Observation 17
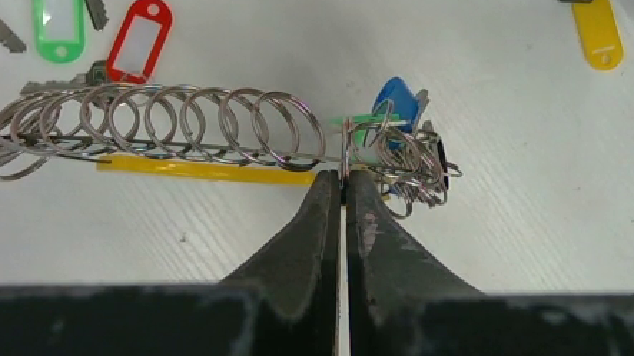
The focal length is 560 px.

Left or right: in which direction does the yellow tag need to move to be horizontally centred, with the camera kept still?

left

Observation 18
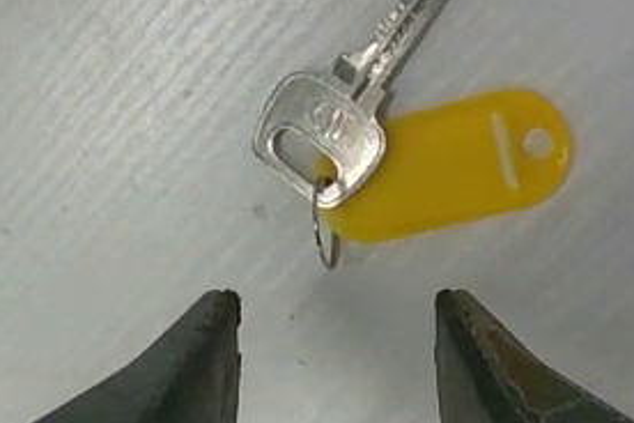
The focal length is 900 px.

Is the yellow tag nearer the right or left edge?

right

